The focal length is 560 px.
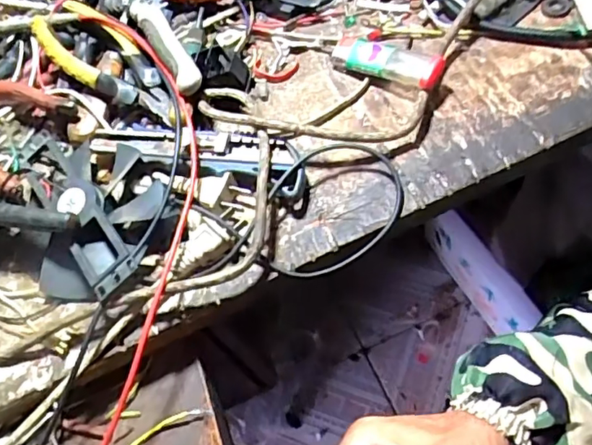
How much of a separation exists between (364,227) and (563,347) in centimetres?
14.9

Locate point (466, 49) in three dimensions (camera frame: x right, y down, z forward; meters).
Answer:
(0.122, -0.124, 0.403)

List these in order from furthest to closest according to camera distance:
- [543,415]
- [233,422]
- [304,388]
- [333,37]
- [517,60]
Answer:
1. [304,388]
2. [233,422]
3. [333,37]
4. [517,60]
5. [543,415]

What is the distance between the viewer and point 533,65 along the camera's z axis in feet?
1.258

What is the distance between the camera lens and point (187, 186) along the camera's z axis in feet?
1.233

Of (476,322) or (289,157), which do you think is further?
(476,322)

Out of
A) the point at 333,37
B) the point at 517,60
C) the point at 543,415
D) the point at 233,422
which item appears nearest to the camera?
the point at 543,415

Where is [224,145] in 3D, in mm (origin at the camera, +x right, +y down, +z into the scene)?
(-48, -52, 382)

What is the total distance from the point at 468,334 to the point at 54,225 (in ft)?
3.160

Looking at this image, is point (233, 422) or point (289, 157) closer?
point (289, 157)

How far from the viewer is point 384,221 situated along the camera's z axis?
347 millimetres

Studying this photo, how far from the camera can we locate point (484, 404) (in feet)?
1.115

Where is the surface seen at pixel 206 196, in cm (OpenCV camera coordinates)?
(-5.9, -1.7, 37.3)

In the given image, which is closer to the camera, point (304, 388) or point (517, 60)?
point (517, 60)

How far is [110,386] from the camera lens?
1.186 ft

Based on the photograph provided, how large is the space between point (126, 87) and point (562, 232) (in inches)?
35.77

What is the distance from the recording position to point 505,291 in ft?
3.057

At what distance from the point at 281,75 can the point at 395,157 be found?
11.6 centimetres

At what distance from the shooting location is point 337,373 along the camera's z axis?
1.150 m

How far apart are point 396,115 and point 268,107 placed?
9.3cm

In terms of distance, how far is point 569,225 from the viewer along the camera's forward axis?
1.052 metres

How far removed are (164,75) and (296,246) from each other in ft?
0.526

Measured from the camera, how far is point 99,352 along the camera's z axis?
1.113ft
